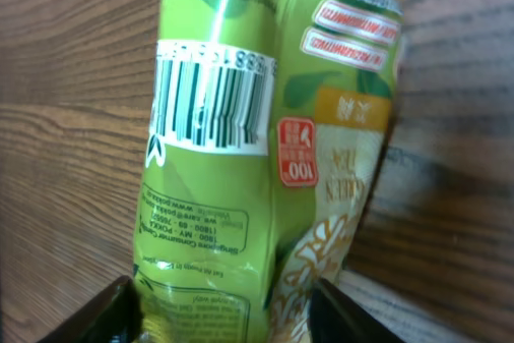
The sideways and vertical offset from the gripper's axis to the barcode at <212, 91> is 0.1 inches to the left and 2.3 inches up.
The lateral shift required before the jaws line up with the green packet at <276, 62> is 0.5 inches to the right.
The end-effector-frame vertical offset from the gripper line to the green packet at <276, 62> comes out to 2.5 inches up.
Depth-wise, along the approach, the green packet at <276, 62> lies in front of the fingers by 0.3 inches.
